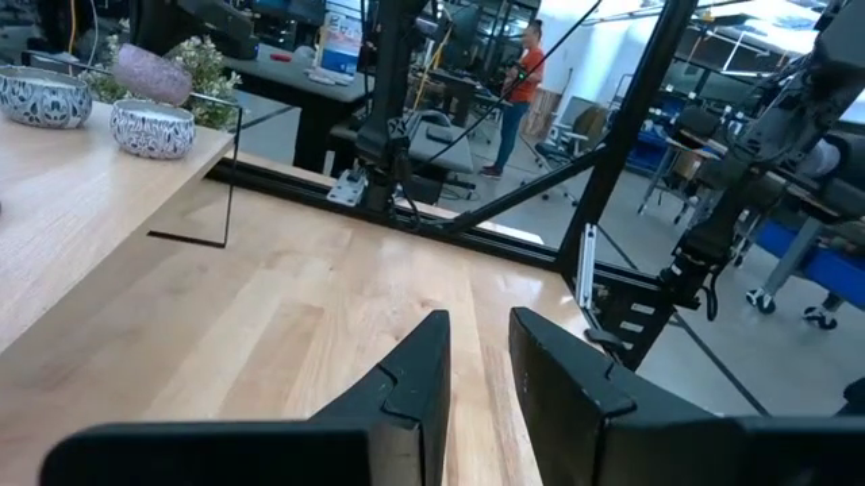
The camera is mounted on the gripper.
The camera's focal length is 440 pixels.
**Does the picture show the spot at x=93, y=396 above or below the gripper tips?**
below

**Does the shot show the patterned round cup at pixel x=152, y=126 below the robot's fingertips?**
no

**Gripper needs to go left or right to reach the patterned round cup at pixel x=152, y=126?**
left

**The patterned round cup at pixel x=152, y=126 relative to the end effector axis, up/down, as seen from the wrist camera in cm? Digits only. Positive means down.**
-2.8

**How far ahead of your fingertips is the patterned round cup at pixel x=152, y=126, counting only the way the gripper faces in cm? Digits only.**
26.7

